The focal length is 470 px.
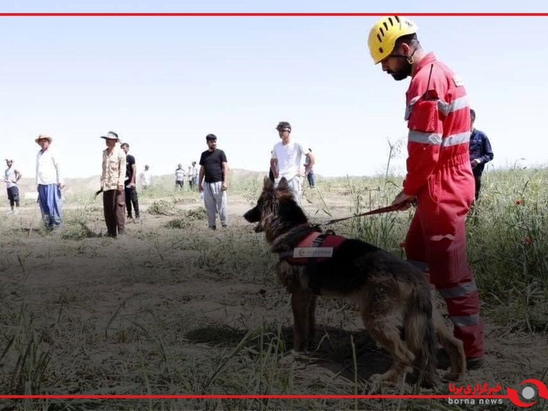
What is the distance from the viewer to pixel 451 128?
300 centimetres

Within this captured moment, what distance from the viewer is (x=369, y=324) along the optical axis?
300cm

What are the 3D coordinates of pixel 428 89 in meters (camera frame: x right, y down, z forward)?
(0.95, -0.72, 2.91)

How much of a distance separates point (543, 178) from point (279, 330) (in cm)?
770

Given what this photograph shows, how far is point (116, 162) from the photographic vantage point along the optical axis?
8917mm

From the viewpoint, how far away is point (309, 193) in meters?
6.92

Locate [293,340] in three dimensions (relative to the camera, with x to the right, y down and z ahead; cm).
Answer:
(16, 111, 385)

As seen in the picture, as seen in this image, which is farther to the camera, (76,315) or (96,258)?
(96,258)

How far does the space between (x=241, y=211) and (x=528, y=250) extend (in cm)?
771

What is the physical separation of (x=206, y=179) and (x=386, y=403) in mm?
6227

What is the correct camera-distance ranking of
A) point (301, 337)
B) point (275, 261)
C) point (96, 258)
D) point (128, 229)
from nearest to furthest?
point (301, 337), point (275, 261), point (96, 258), point (128, 229)

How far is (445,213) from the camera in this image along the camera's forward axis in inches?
119

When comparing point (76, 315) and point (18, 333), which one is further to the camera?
point (76, 315)

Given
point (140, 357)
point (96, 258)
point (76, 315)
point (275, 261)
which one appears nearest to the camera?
point (140, 357)

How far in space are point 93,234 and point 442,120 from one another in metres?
8.25

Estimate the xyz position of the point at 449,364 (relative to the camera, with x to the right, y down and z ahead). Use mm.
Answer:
(1278, 1158, 3428)

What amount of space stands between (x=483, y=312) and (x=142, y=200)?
13485 mm

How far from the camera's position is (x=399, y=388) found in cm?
290

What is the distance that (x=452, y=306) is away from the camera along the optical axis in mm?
3239

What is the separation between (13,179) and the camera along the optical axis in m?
14.9

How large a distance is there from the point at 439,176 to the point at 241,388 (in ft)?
5.86

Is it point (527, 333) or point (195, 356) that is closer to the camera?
point (195, 356)

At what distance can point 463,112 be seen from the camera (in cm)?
305
